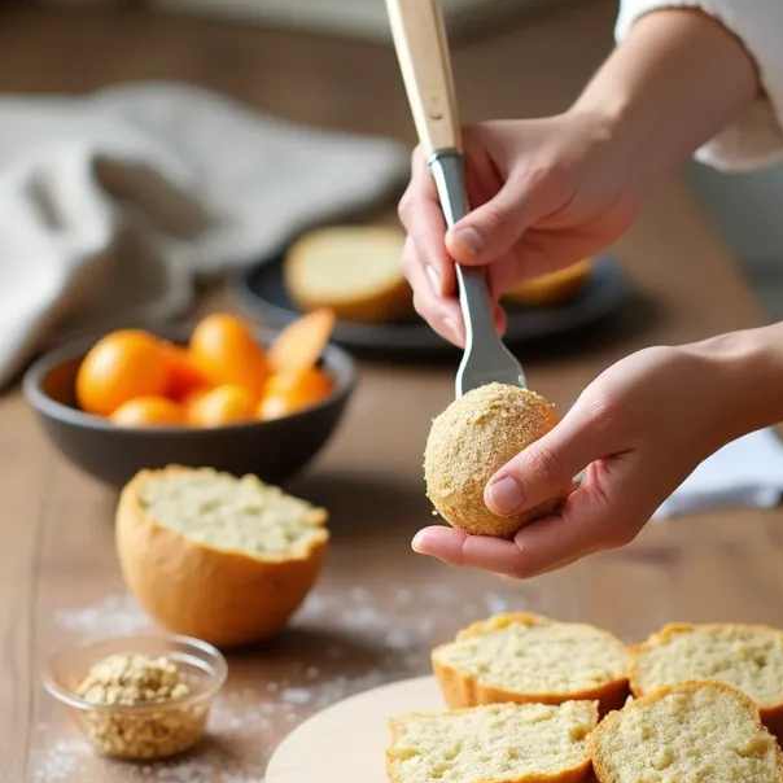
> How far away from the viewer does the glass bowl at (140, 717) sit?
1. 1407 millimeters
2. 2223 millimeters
1
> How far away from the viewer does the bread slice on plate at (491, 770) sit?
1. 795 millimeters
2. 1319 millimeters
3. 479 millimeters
2
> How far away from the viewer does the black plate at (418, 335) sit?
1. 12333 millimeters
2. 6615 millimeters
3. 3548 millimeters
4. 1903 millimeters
4
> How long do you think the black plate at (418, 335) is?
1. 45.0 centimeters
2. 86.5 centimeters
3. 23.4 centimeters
3
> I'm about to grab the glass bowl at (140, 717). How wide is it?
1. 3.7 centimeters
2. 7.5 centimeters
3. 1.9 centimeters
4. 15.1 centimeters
2
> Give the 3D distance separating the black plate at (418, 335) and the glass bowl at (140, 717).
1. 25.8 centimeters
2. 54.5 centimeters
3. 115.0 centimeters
2
